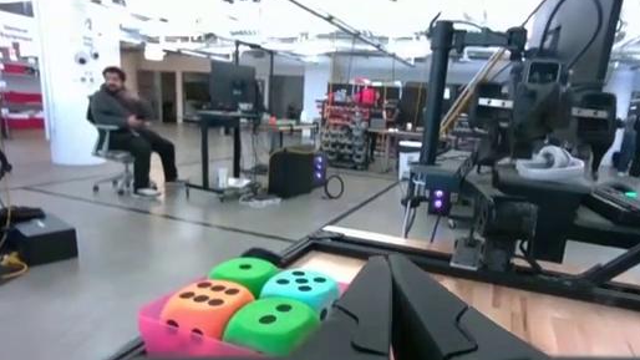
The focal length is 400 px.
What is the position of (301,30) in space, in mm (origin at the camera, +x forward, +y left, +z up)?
(5805, 239, 2090)

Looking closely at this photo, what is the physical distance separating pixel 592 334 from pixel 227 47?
6.113m

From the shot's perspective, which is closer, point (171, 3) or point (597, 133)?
point (597, 133)

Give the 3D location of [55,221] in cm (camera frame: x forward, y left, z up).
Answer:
(321.1, 201.1, -31.9)

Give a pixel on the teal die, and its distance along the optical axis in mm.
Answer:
(301, 288), 475 mm

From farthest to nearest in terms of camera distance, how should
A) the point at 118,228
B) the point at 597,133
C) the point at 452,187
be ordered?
the point at 118,228, the point at 452,187, the point at 597,133

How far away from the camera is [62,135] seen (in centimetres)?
549.8

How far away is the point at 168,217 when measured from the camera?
3.975 metres

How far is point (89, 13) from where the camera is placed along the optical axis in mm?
5484

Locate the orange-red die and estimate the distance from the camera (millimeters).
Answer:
(204,303), 429 millimeters

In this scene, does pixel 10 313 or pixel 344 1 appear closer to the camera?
pixel 10 313

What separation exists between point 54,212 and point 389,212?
10.778 feet

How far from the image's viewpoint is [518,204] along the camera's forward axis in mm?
676

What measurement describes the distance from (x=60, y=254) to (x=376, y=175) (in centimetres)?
396.3

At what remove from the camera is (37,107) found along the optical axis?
235.26 inches

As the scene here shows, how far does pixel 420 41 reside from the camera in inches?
221.79

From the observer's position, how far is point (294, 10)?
5765 millimetres

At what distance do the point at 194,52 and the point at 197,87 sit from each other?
489 mm

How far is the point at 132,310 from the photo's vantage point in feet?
7.504
